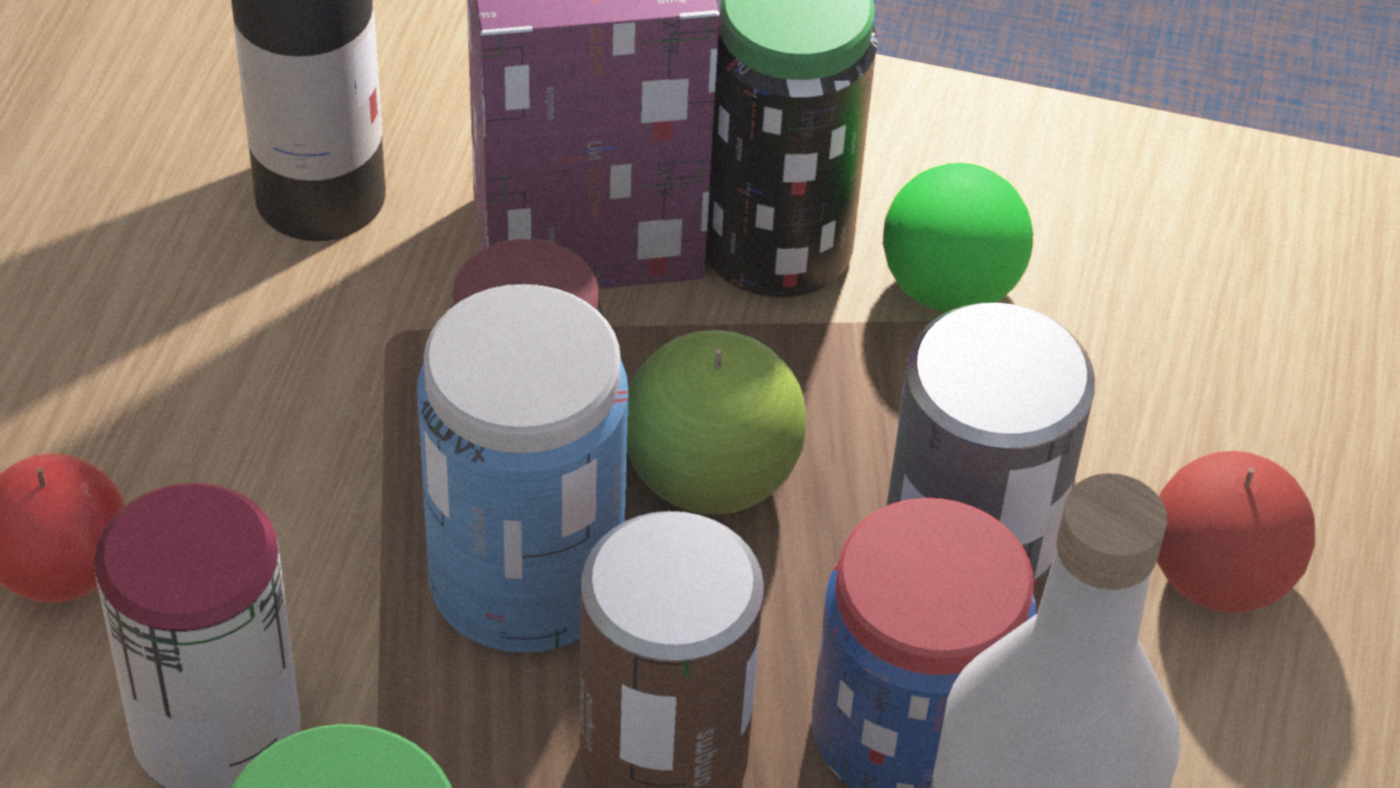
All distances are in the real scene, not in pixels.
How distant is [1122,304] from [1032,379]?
0.621 feet

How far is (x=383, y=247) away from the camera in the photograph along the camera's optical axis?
4.249ft

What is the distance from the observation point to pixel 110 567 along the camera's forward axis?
3.370 feet

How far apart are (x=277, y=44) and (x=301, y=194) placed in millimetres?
91

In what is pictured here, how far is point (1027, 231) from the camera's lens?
1.25 m

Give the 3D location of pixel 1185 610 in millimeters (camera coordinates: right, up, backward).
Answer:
(201, -90, -1183)

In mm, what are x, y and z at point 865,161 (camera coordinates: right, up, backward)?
(78, 109, -1341)

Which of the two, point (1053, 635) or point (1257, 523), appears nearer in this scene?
point (1053, 635)

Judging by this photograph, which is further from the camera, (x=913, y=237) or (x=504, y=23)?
(x=913, y=237)

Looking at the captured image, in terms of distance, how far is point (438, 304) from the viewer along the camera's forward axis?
4.181ft

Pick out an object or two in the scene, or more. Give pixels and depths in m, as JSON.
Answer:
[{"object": "can", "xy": [995, 420], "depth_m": 1.100}]

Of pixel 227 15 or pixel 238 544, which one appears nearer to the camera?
pixel 238 544

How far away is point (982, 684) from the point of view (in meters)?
0.90

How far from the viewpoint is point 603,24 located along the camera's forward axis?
115.9 centimetres

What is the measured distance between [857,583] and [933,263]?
8.94 inches

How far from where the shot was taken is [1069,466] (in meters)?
1.13

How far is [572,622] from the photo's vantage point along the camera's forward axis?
3.746 ft

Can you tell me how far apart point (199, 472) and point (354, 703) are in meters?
0.14
